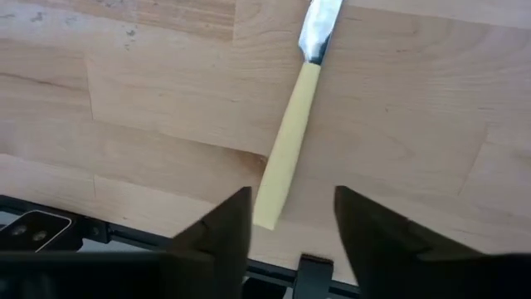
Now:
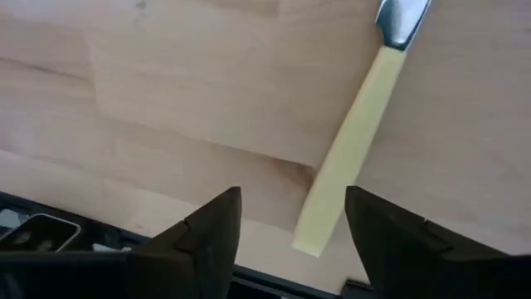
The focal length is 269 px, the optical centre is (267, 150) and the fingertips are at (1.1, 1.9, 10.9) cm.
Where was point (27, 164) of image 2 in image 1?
[25, 166]
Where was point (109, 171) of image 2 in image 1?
[100, 168]
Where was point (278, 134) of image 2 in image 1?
[236, 130]
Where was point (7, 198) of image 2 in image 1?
[3, 200]
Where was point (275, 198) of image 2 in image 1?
[238, 183]
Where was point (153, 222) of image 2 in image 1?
[137, 214]
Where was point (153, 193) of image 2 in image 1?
[138, 186]
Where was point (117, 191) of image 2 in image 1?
[106, 186]
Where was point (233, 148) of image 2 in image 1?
[203, 143]
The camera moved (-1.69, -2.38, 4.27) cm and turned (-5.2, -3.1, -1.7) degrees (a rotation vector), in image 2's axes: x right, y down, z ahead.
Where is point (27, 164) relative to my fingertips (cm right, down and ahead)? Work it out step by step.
In image 1: (25, 166)
Lens distortion: small
Corrected for the turn = (25, 166) rotated by (5.2, 3.1, 1.7) degrees = (50, 135)
Shift in y = 135 - 164 = -29 px
Pixels from centre = 135 - 150 = -15 px
Depth = (focal length × move down - pixels from centre × move ahead) / shift = (269 × (-2.38) - (-15) × 4.27) / (-29) = (-640.22 - (-64.05)) / (-29) = -576.17 / (-29) = 19.9 cm
Right of the camera ≈ -18.0 cm
Down from the camera ≈ 1.0 cm
Offset = (right, down, depth) - fingertips = (-18.0, 1.0, 19.9) - (1.1, 1.9, 10.9) = (-19.1, -0.9, 9.0) cm
Between the fingers? no
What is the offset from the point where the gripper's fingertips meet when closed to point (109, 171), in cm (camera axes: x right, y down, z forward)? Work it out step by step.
In image 1: (100, 168)
Lens distortion: small
Corrected for the turn = (100, 168) rotated by (5.2, 3.1, 1.7) degrees = (120, 139)
Shift in y = 139 - 171 = -32 px
Pixels from centre = 139 - 150 = -11 px
Depth = (focal length × move down - pixels from centre × move ahead) / shift = (269 × (-2.38) - (-11) × 4.27) / (-32) = (-640.22 - (-46.97)) / (-32) = -593.25 / (-32) = 18.5 cm
Right of the camera = (x - centre x) × depth / focal length = (109 - 267) × 18.5 / 269 = -10.9 cm
Down from the camera = (y - centre y) × depth / focal length = (171 - 150) × 18.5 / 269 = 1.4 cm
Offset = (right, down, depth) - fingertips = (-10.9, 1.4, 18.5) - (1.1, 1.9, 10.9) = (-12.0, -0.5, 7.6) cm
Between the fingers? no
